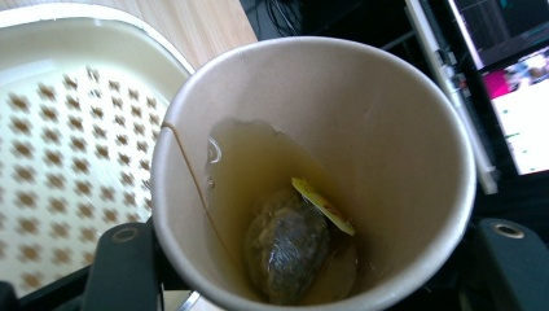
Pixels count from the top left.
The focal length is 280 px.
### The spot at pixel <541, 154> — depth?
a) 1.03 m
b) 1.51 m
b) 1.51 m

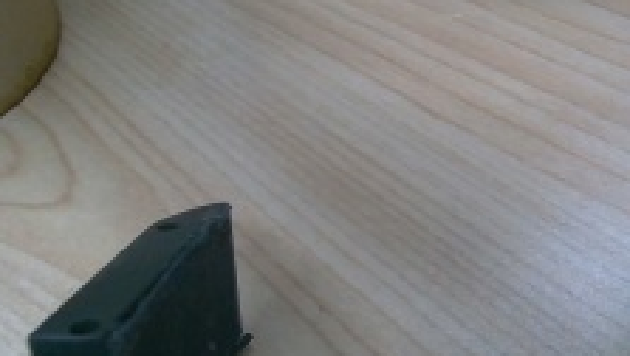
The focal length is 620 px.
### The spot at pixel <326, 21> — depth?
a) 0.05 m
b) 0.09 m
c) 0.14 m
c) 0.14 m

